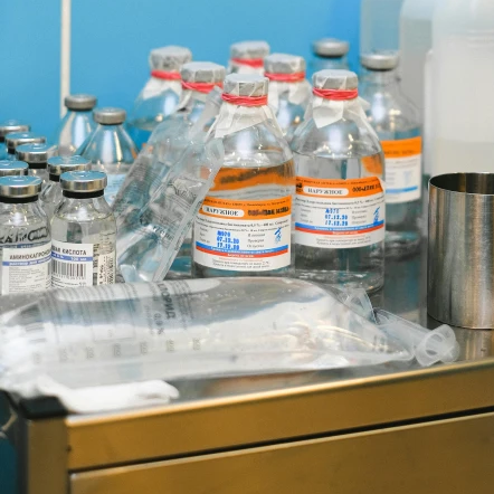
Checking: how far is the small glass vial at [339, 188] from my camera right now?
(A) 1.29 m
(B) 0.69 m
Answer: A
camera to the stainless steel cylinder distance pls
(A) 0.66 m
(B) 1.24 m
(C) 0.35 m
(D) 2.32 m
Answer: B
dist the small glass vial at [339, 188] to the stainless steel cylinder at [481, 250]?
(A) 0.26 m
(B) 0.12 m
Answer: B
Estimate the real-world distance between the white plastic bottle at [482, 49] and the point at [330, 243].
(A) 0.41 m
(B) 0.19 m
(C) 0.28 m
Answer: C
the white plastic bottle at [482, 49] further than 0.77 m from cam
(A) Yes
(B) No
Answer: A
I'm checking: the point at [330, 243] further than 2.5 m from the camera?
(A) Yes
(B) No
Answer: B
